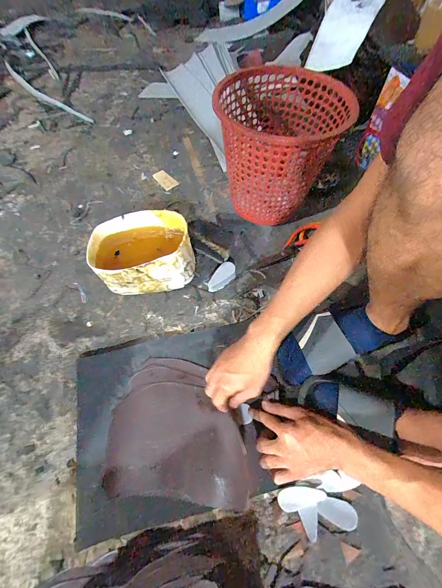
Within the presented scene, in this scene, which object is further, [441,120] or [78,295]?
[78,295]

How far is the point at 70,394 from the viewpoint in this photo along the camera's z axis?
0.51 metres

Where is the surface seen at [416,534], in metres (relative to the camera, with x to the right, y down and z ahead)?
(0.282, 0.347, 0.383)

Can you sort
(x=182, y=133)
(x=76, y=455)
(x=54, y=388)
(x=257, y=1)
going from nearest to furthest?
(x=76, y=455) → (x=54, y=388) → (x=182, y=133) → (x=257, y=1)

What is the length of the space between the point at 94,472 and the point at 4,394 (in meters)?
0.24

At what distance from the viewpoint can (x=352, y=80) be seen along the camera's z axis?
60.6 cm

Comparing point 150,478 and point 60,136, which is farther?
point 60,136

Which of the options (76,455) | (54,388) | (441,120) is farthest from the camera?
(54,388)

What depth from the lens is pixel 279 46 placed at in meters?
0.95

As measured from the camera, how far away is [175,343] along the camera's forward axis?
53.2 centimetres

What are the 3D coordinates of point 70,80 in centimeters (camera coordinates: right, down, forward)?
(-66.5, -94.8, 117.6)

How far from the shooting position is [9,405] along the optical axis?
0.50 meters

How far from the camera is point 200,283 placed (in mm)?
597

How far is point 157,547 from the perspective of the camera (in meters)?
0.37

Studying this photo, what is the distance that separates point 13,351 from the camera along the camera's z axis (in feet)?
1.81

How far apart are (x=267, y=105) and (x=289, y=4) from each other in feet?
2.35

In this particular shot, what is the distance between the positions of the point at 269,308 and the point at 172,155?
2.138ft

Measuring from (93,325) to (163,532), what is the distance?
38.6 centimetres

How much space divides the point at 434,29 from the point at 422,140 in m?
0.62

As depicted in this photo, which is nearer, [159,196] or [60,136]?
[159,196]

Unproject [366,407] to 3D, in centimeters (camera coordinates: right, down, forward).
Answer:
(22.1, 17.3, 40.3)

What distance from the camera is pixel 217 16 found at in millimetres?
1193

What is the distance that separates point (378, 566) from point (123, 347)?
0.53m
